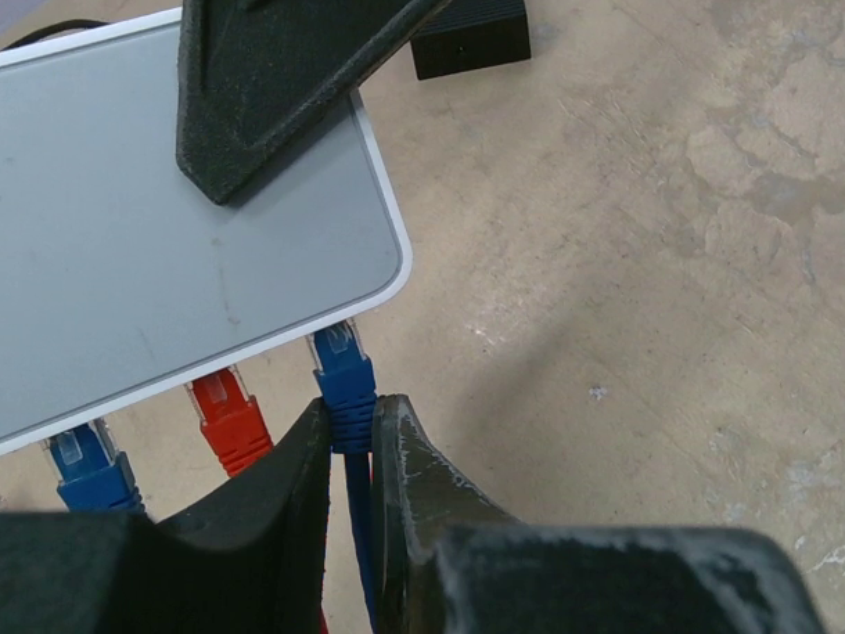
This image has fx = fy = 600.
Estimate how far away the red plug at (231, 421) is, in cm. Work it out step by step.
True size ≈ 1.4 cm
Edge pixels: (202, 432), (259, 411)
Size in the image = sqrt((259 - 202)^2 + (432 - 411)^2) = 61 px
Distance = focal length * true size / size in the image = 600 * 1.4 / 61 = 13.8 cm
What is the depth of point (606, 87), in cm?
31.5
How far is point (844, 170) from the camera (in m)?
0.254
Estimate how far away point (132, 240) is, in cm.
11.7
